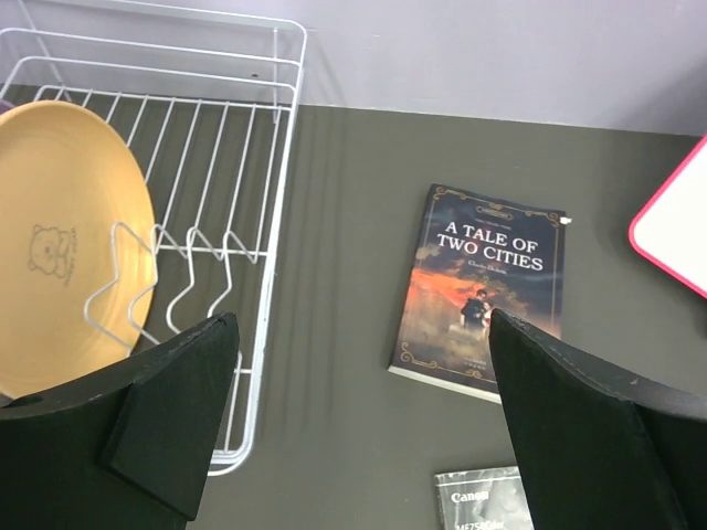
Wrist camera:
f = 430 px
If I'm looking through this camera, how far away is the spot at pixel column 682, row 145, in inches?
About 22.4 in.
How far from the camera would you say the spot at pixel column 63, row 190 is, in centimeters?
Estimated at 29.9 cm.
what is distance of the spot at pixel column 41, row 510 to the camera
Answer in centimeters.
Looks like 6.4 cm.
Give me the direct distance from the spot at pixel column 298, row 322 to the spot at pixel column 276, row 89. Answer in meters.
Around 0.281 m, point to point.
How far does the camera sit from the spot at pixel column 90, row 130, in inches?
Estimated at 11.9 in.
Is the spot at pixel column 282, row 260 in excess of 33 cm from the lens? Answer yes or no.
yes
